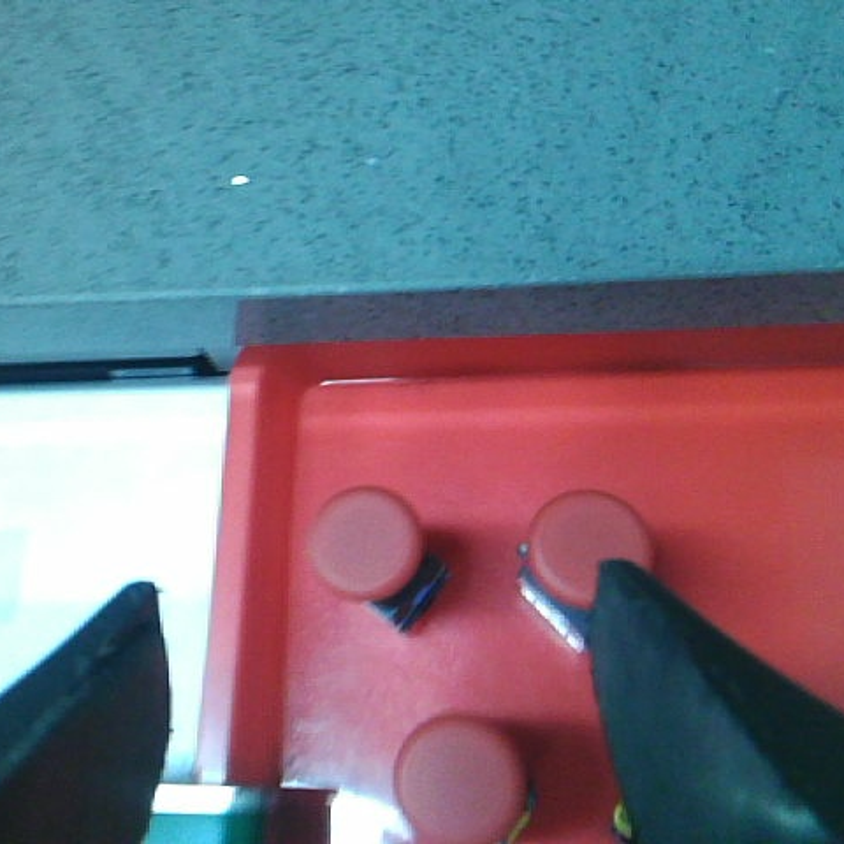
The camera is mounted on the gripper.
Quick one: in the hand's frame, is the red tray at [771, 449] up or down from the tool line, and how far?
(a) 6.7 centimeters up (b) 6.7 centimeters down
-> (b)
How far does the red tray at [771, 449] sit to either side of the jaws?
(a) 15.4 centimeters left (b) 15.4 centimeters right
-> (b)
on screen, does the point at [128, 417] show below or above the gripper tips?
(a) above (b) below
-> (a)
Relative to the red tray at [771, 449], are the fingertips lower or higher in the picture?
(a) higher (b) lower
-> (b)
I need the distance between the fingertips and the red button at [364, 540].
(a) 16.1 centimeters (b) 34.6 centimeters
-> (a)
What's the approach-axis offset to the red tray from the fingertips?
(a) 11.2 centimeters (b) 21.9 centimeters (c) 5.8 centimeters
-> (b)
